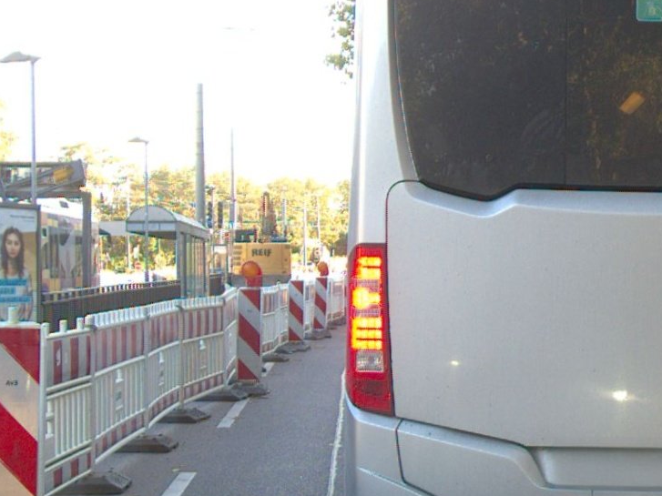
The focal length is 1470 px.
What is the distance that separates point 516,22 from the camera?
237 inches

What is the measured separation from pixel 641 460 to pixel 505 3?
190cm

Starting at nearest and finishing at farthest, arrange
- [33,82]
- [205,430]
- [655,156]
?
1. [655,156]
2. [205,430]
3. [33,82]

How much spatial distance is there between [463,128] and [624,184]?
0.70 metres

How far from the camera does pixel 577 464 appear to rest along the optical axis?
603cm

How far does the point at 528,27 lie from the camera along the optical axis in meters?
6.02

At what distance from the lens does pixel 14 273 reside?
22.8m

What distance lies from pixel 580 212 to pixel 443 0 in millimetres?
1008

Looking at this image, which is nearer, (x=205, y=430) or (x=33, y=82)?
(x=205, y=430)

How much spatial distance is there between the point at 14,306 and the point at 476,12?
1757 centimetres

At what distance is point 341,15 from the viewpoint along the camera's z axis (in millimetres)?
43456

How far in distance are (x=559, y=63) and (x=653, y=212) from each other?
2.31 ft

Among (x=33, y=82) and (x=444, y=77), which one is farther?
(x=33, y=82)

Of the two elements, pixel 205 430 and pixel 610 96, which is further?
pixel 205 430

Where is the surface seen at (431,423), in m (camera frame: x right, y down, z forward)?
(0.41, 0.69, 6.08)

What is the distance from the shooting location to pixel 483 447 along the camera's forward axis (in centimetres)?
600

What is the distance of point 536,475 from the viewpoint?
19.7ft

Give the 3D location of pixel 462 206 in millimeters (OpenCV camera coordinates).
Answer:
(541, -164, 6057)

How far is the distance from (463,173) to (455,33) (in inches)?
21.9

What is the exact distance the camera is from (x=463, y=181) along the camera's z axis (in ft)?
19.8

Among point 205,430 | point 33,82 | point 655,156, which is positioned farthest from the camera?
point 33,82

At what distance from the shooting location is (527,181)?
5.97 meters

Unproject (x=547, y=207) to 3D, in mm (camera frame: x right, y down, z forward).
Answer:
(893, -163, 6022)
